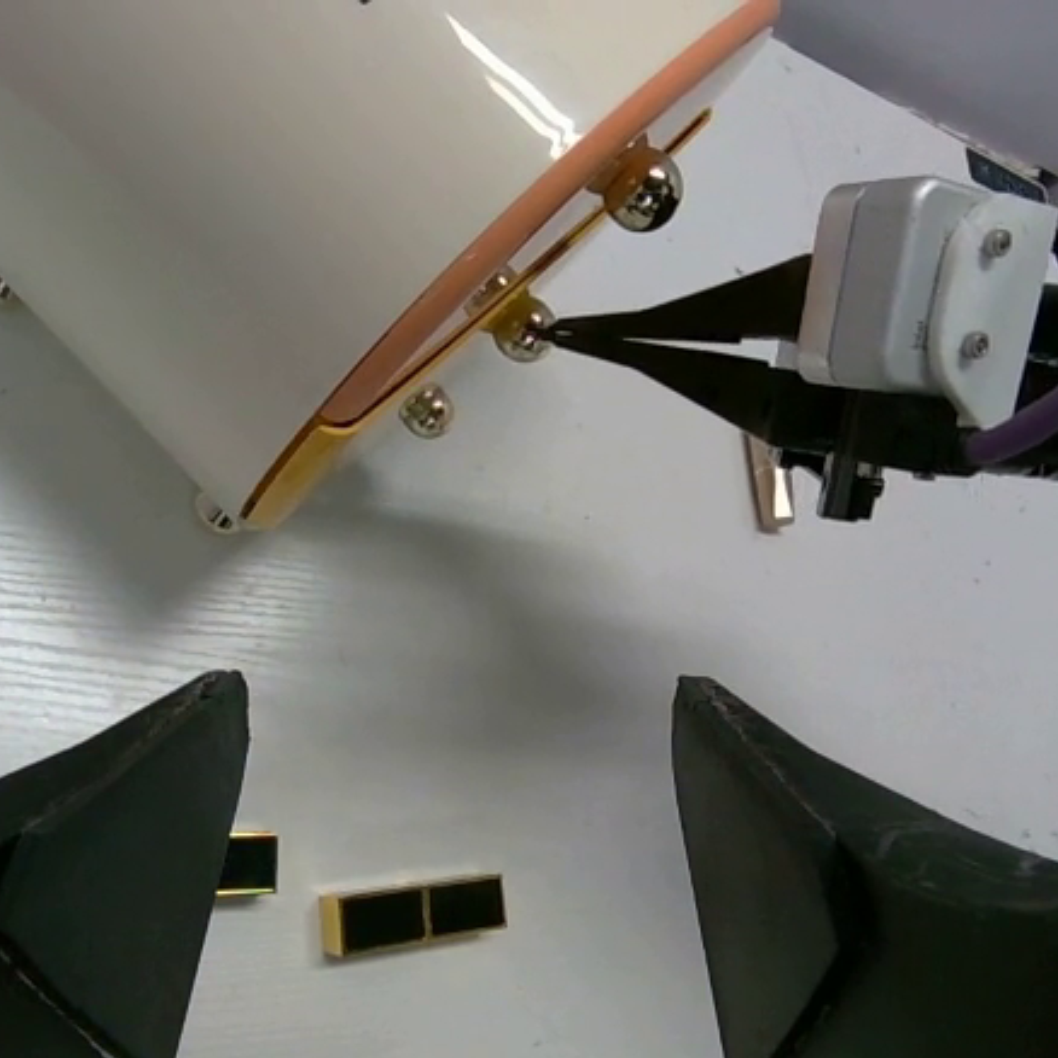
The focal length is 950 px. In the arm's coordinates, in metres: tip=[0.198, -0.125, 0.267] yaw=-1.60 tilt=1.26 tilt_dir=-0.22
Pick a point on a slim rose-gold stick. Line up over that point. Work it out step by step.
Slim rose-gold stick: pixel (776, 491)
Going straight down, the gripper lands at: (136, 813)
Error right in the image ≈ 0.329 m
Error up in the image ≈ 0.198 m
Image right, in the arm's axes = (cos(yaw), sin(yaw)) = (cos(-1.60), sin(-1.60)) = (-0.029, -1.000)
Image up, in the arm's axes = (-sin(yaw), cos(yaw)) = (1.000, -0.029)
Move = error right · image right + error up · image up = 0.329 · (-0.029, -1.000) + 0.198 · (1.000, -0.029) = (0.188, -0.335) m
Target = tip + move = (0.198, -0.125) + (0.188, -0.335) = (0.386, -0.460) m
Length of the move = √(0.188² + (-0.335)²) = 0.384 m
Lined up to begin with (within 0.02 m)? 0.384 ≥ 0.02, so no
